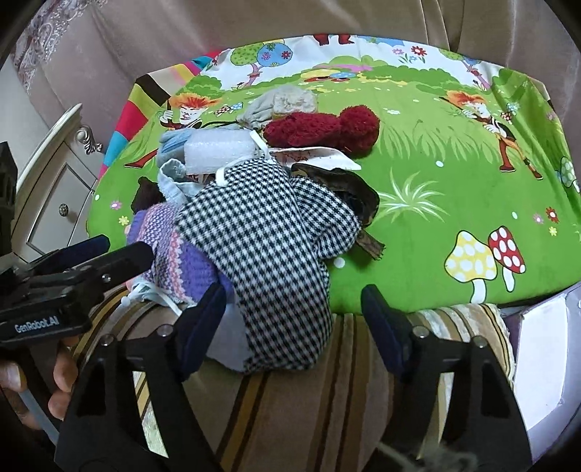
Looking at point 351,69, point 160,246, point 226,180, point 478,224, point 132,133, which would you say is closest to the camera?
point 226,180

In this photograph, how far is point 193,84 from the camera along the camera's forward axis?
1.433ft

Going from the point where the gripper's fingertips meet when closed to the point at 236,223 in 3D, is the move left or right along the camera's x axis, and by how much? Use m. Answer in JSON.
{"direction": "left", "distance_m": 0.028}

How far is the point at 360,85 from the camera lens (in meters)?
0.358

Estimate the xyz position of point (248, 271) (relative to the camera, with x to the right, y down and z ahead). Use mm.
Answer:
(-21, 21, 100)

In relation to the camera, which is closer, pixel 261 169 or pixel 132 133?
pixel 261 169

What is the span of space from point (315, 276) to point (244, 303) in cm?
3.6

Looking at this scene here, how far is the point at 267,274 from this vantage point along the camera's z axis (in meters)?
0.101

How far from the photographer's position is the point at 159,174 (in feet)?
0.597

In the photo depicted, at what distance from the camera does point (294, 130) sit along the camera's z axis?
0.671ft

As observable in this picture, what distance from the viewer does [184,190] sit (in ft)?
0.618

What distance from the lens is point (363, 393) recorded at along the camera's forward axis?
8.3 centimetres

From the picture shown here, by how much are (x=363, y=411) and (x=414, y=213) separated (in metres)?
0.179

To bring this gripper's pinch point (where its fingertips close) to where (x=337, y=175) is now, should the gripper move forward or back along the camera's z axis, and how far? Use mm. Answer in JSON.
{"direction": "forward", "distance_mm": 41}

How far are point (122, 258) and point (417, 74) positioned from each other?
60.1 cm

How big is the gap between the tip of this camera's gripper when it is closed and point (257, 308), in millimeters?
36

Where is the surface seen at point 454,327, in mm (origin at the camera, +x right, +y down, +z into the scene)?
(111, 70, 113)

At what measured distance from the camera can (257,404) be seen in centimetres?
8.5

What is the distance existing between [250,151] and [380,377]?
0.178 m

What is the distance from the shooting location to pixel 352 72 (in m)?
0.404

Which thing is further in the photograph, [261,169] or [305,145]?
[305,145]

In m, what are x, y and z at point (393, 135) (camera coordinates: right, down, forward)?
(0.133, -0.121, 0.261)

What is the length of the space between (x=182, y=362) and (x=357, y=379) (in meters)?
0.084

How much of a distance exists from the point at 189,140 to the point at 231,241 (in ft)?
0.386

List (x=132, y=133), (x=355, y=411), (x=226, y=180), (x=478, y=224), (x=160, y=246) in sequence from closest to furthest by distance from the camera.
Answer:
(x=355, y=411)
(x=226, y=180)
(x=160, y=246)
(x=478, y=224)
(x=132, y=133)

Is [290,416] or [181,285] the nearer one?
[290,416]

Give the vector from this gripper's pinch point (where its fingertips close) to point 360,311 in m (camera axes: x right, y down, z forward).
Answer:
(0.052, 0.032, 0.034)
